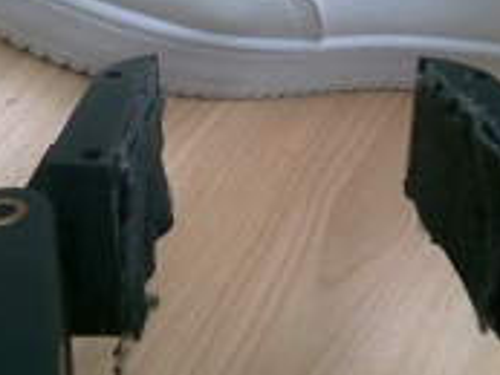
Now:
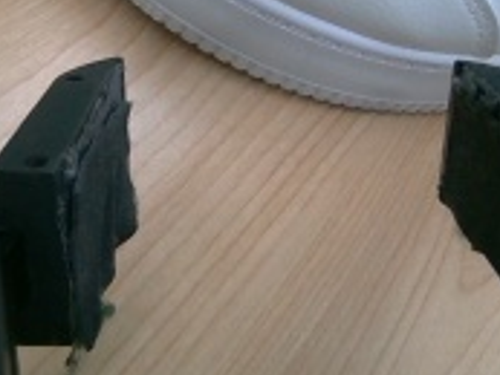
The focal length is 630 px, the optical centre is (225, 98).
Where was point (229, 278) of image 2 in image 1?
hidden
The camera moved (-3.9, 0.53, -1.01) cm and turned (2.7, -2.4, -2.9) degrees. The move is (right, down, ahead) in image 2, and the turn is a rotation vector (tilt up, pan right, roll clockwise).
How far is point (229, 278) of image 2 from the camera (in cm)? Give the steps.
In image 1: hidden, so can't triangulate
Depth by eye ~ 16.0 cm
